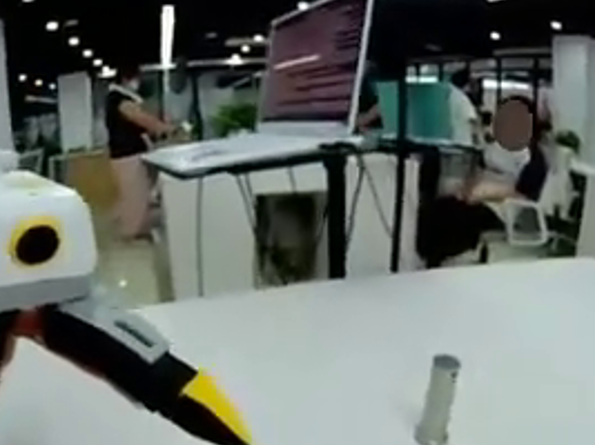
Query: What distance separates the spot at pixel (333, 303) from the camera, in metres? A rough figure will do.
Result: I'd estimate 0.54 m.
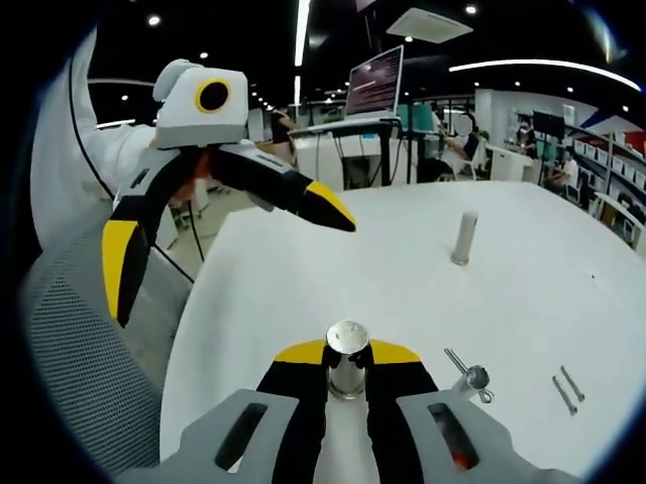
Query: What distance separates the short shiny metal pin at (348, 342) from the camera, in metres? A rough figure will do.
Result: I'd estimate 0.09 m.
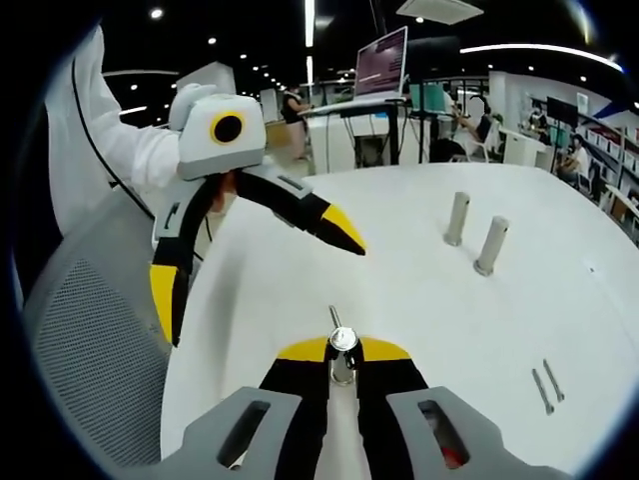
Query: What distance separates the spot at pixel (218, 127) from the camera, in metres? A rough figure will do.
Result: I'd estimate 0.12 m.
